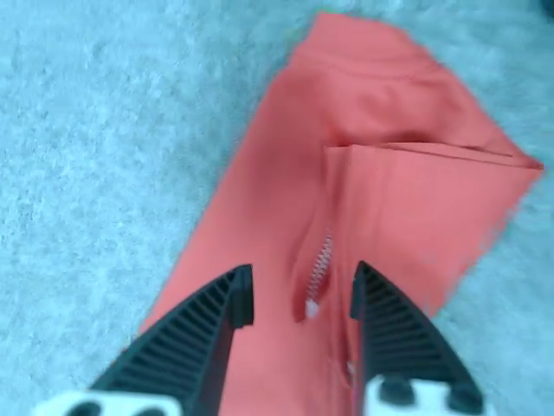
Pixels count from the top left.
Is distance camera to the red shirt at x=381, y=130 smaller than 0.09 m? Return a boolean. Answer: False
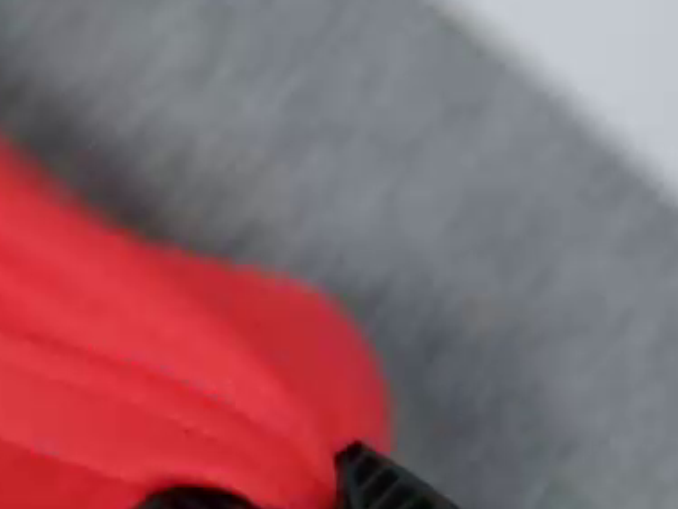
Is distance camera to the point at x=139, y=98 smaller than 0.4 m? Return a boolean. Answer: True
